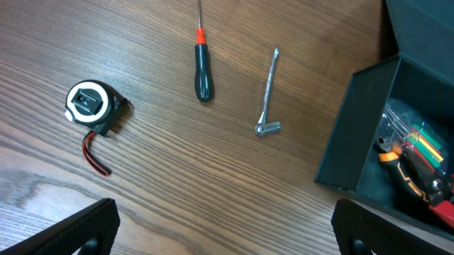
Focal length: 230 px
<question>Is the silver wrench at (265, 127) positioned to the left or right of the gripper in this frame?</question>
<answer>Right.</answer>
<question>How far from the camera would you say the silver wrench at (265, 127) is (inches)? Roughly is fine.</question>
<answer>12 inches.</answer>
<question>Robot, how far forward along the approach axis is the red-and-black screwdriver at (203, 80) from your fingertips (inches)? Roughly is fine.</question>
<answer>9 inches.</answer>
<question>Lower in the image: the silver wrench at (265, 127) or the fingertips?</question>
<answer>The fingertips.</answer>
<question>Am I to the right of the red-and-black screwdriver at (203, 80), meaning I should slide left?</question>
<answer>Yes.</answer>
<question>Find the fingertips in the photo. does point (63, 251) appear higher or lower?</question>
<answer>Lower.</answer>
